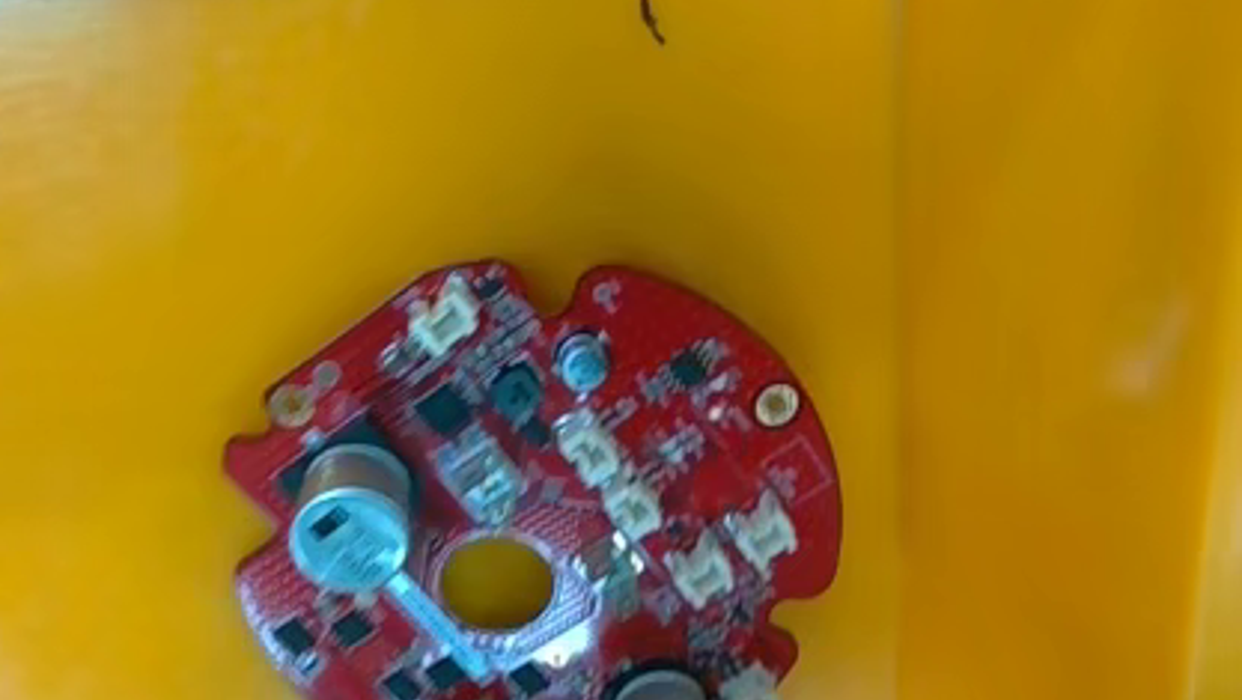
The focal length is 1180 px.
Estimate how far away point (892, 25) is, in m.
0.164
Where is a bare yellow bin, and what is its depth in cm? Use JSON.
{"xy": [132, 25], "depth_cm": 14.7}
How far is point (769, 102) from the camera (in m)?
0.166
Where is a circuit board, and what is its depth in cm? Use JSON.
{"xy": [662, 475], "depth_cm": 17.2}
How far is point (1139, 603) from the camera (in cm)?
14.4
